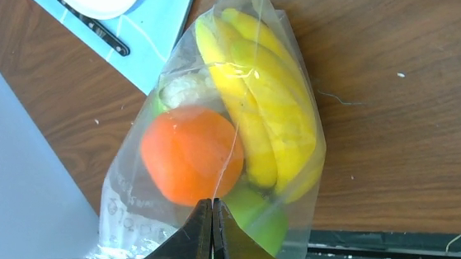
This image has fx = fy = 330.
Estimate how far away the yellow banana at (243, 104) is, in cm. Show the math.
Actual size ≈ 13.9 cm
Edge pixels: (208, 14), (274, 184)
Size in pixels = √((274 − 208)² + (184 − 14)²) = 182 px
Depth = focal length × actual size ÷ size in pixels = 330 × 13.9 ÷ 182 = 25.2 cm
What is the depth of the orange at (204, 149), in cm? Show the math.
Actual size ≈ 6.9 cm
Edge pixels: (148, 172), (237, 136)
Size in pixels = √((237 − 148)² + (172 − 136)²) = 96 px
Depth = focal length × actual size ÷ size in pixels = 330 × 6.9 ÷ 96 = 23.7 cm
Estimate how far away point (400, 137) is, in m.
0.277
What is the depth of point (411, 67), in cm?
24.4
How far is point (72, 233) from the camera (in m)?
0.718
